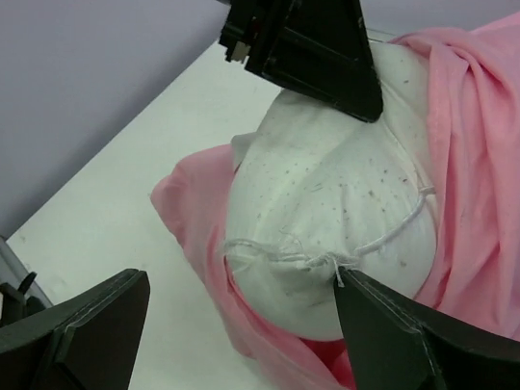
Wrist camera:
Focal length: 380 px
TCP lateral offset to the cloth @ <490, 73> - Right by 13.4 cm
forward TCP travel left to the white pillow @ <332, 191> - 4.8 cm
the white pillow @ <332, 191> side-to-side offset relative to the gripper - Right by 4.7 cm
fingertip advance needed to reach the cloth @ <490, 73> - 10.6 cm
